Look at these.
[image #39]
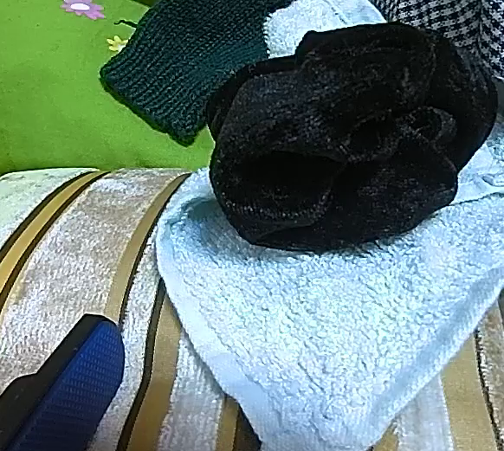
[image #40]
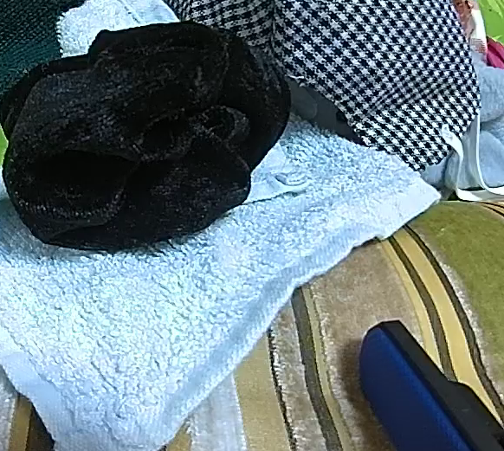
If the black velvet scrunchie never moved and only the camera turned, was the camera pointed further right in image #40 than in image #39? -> Yes.
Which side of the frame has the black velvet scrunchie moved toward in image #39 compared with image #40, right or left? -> Right.
